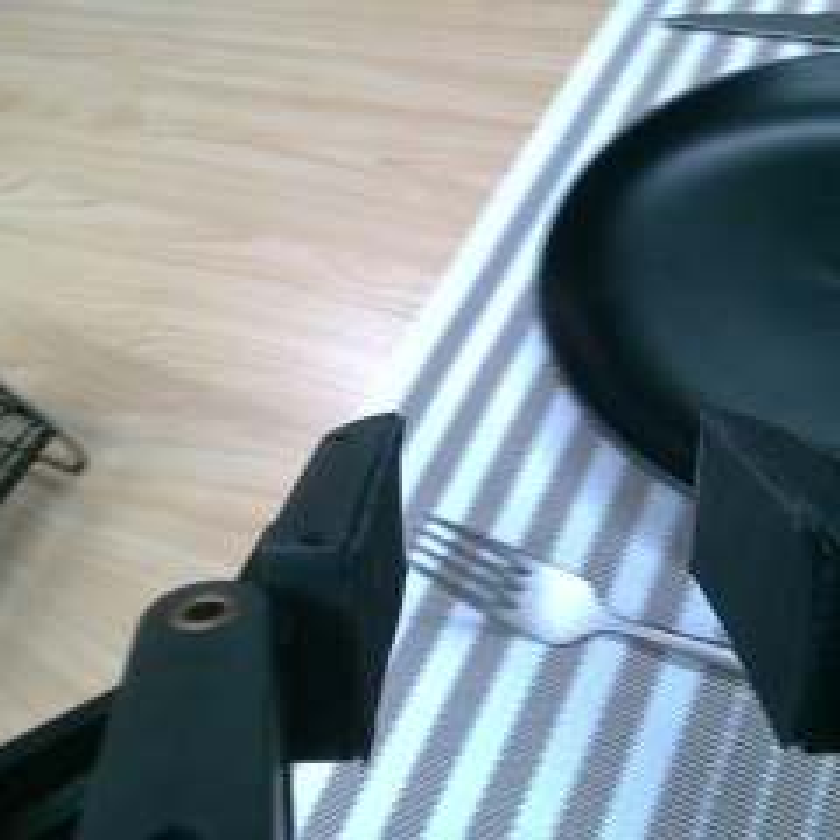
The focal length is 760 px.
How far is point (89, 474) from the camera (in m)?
0.313
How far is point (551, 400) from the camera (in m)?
0.282
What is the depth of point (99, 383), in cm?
33.9
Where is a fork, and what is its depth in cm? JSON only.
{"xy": [544, 600], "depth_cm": 24.4}
